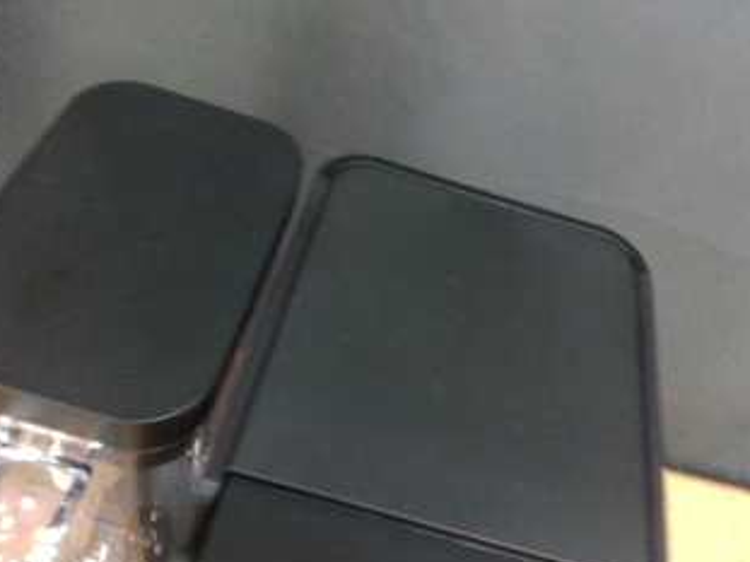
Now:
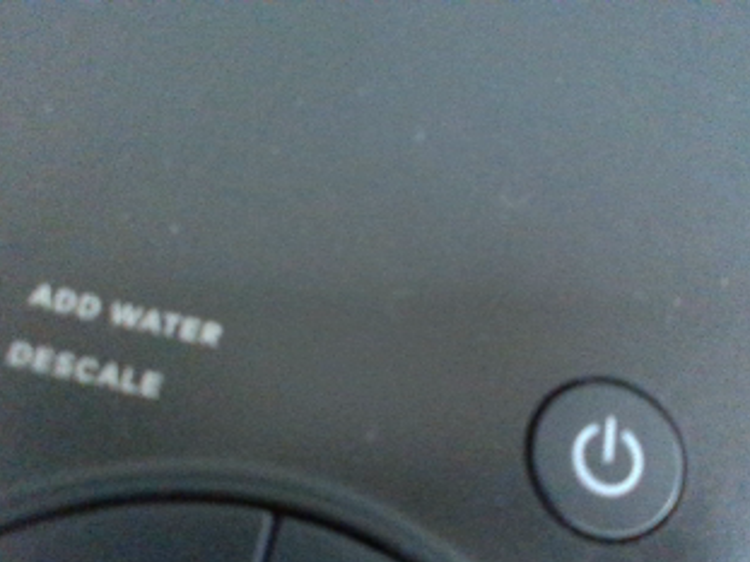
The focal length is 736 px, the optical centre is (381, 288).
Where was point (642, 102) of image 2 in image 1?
out of view
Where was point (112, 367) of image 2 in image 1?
out of view
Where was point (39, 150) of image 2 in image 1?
out of view
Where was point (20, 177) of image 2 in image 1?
out of view
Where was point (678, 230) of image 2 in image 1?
out of view
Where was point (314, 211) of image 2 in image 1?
out of view
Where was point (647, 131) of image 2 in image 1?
out of view
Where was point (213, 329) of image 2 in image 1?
out of view
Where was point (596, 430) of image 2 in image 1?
out of view
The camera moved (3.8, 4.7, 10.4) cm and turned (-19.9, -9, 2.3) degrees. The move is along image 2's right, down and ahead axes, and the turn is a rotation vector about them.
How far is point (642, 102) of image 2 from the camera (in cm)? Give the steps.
Match in image 1: out of view, so can't triangulate
Depth by eye ≈ 6.7 cm
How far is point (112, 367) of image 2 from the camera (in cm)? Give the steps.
Match in image 1: out of view, so can't triangulate
Depth by eye ≈ 5.7 cm
